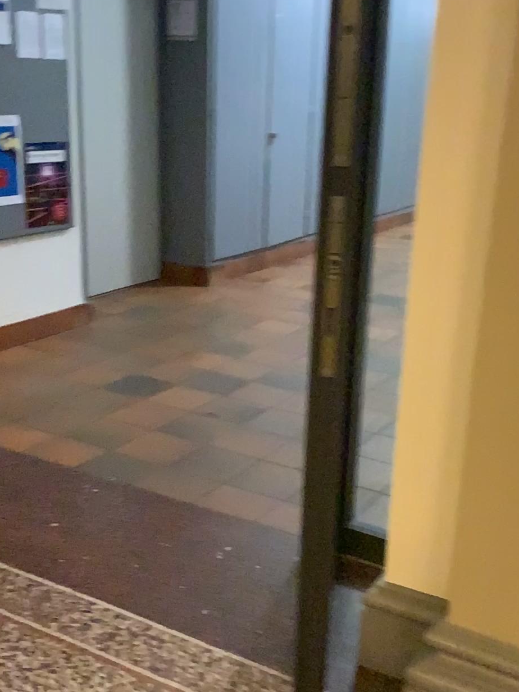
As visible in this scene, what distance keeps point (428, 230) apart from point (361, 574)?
3.78 ft

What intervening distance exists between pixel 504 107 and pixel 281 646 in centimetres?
140

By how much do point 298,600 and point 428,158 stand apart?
1.21 metres

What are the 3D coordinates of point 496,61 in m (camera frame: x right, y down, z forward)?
(0.46, -0.55, 1.72)

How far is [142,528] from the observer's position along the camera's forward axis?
2837 millimetres

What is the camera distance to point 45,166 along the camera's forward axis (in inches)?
186

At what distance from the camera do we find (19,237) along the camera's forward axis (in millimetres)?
4671

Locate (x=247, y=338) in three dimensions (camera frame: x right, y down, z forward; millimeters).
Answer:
(-62, -36, 4827)

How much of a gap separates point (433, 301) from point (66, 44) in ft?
10.9

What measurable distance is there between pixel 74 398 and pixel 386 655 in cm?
221

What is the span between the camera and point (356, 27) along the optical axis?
5.39 feet

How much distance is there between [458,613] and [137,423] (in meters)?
1.94

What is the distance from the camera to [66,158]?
4.81 meters

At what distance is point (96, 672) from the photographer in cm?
217

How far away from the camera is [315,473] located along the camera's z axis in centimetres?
265

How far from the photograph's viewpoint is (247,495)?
308cm

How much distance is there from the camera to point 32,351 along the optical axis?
4539 millimetres

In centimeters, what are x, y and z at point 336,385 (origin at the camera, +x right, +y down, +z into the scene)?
(22, 11, 253)
